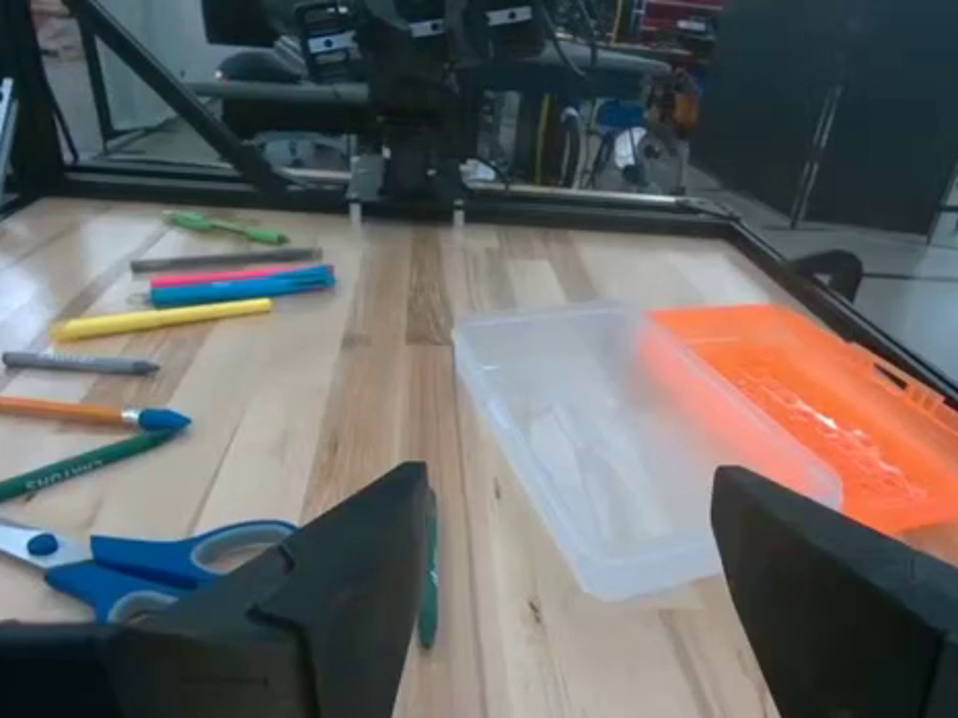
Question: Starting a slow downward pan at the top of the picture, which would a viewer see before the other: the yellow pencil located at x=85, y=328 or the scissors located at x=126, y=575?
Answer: the yellow pencil

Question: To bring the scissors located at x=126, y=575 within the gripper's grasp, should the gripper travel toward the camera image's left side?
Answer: yes

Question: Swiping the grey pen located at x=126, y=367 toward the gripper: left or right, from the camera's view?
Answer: right

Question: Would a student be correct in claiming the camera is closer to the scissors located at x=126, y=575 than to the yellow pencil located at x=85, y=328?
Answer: yes

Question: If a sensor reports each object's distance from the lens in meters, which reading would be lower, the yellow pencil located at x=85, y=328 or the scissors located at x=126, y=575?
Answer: the scissors

